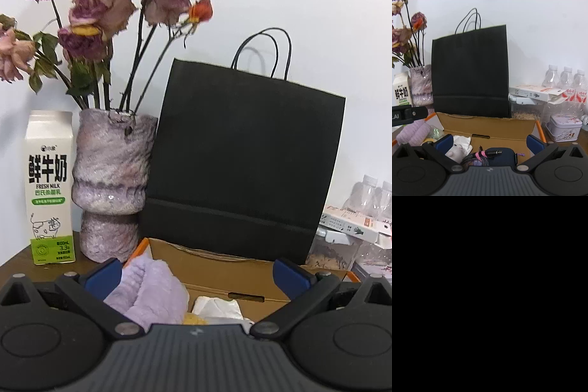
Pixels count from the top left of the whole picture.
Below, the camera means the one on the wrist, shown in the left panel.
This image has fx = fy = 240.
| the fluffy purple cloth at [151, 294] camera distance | 0.170 metres |
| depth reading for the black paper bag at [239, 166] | 0.310 metres |
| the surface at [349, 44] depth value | 0.339 metres |
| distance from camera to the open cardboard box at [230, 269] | 0.327 metres |
